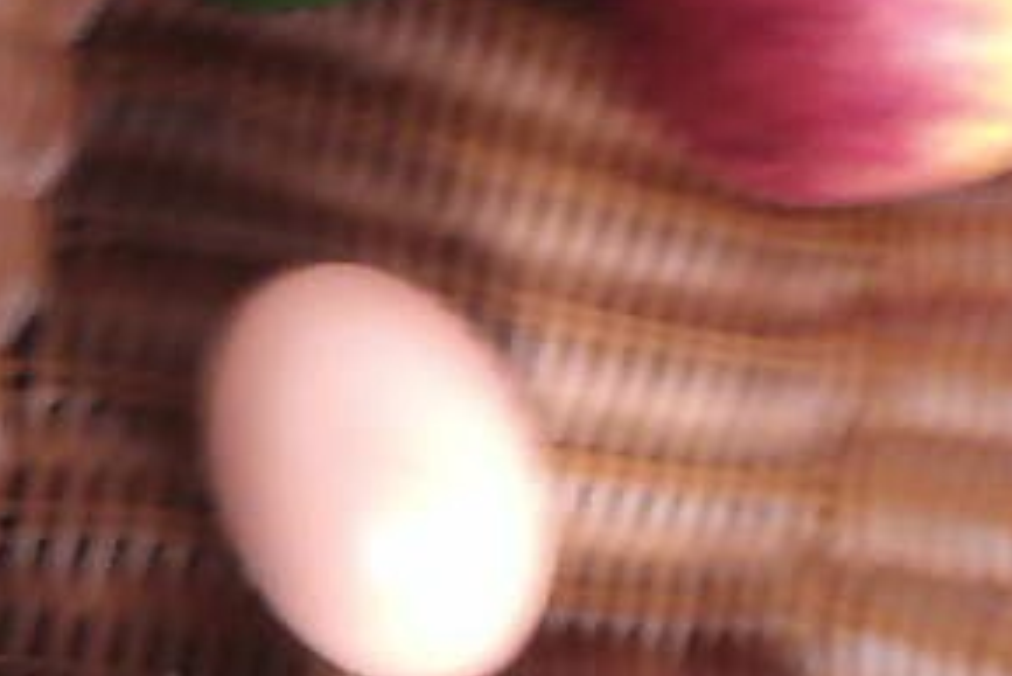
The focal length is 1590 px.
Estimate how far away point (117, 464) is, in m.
0.233
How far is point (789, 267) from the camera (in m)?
0.267
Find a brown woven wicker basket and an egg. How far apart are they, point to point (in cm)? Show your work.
Brown woven wicker basket: at (898, 460), depth ≈ 25.7 cm
Egg: at (369, 436), depth ≈ 20.6 cm
Gap across the image ≈ 8.1 cm
Depth gap = 25.7 - 20.6 = 5.1 cm
Total distance = sqrt(gap across the image^2 + depth gap^2) = sqrt(8.1^2 + 5.1^2) = 9.6 cm
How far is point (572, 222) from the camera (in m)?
0.256
